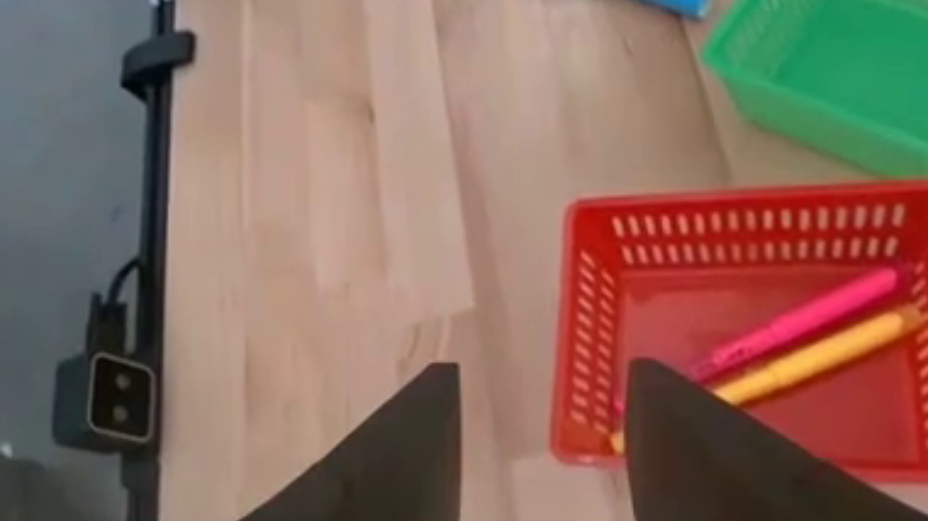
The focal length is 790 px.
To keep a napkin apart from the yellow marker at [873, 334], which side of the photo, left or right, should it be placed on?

left

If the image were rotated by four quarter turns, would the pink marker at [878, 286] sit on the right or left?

right

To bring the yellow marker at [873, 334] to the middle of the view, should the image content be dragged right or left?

left

